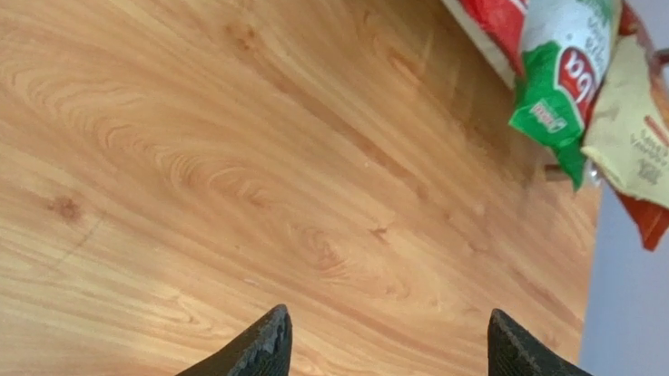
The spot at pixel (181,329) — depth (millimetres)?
373 millimetres
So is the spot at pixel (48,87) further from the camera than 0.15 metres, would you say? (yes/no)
Yes
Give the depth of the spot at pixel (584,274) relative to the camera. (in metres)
0.865 metres
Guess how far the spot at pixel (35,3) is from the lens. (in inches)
13.0 inches
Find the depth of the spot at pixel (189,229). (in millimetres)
383 millimetres
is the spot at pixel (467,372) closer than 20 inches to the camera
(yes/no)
No
